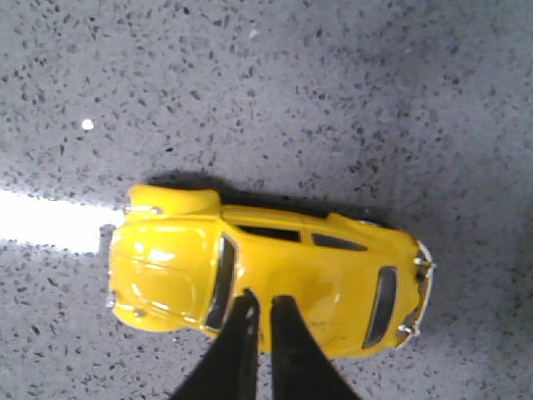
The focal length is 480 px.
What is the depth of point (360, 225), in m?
0.16
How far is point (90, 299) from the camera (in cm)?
17.1
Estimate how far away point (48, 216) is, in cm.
16.6
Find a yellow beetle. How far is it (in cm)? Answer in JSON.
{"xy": [187, 250], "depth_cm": 14.2}
